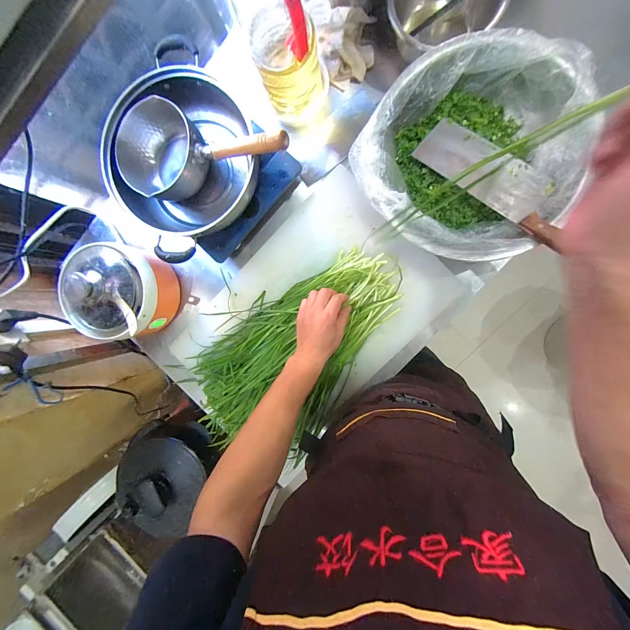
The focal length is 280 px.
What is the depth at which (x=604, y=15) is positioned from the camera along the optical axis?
21.38 inches

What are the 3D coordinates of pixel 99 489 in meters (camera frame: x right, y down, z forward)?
(-0.640, 0.520, 0.832)

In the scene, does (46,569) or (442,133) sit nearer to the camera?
(442,133)

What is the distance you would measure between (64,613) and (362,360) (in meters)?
1.064

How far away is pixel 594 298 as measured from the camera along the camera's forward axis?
0.736 feet

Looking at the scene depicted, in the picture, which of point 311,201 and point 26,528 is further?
point 26,528

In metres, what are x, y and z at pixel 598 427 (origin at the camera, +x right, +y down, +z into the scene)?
(0.255, 0.101, 0.251)

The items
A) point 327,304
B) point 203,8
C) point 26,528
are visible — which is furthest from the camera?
point 26,528

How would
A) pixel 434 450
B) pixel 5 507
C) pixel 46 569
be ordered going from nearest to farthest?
pixel 434 450, pixel 5 507, pixel 46 569

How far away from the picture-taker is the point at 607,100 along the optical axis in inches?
7.33

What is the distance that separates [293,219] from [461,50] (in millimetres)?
378

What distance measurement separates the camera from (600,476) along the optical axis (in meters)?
0.263

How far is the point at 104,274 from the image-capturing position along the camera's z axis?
0.513 m

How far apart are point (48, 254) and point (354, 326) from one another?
740 millimetres

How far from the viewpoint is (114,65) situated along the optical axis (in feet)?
1.806

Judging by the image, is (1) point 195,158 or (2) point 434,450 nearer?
(2) point 434,450

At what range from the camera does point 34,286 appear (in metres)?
0.621

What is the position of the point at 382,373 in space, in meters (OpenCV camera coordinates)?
(0.140, 0.122, 0.584)

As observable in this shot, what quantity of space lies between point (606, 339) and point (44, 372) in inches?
29.65

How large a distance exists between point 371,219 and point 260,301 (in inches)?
11.26

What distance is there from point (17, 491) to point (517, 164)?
1167 mm

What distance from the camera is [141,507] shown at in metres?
0.650

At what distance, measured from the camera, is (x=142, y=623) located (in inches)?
8.82
